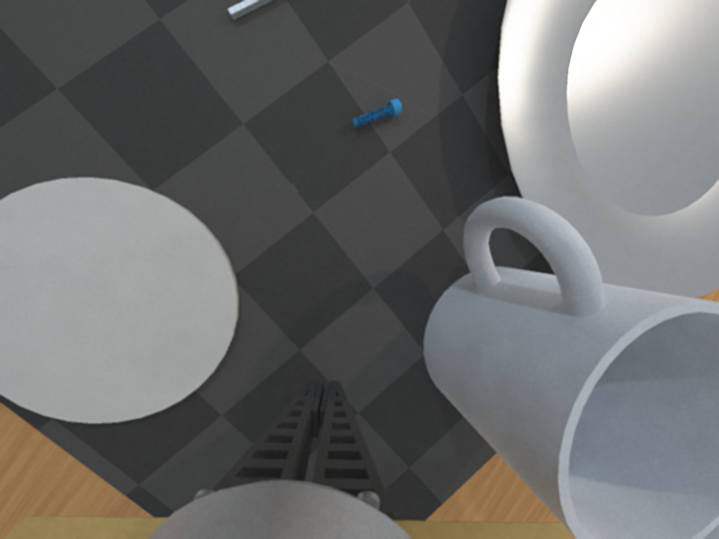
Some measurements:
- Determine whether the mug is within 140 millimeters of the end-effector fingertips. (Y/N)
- Y
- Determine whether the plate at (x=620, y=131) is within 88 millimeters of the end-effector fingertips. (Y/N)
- N
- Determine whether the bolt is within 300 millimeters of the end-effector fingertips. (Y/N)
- Y
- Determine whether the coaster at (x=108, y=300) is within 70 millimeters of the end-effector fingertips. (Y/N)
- N
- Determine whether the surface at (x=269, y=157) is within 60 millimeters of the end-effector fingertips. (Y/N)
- N
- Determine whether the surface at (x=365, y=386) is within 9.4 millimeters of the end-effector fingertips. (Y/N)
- N
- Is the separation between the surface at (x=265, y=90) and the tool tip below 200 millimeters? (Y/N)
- Y
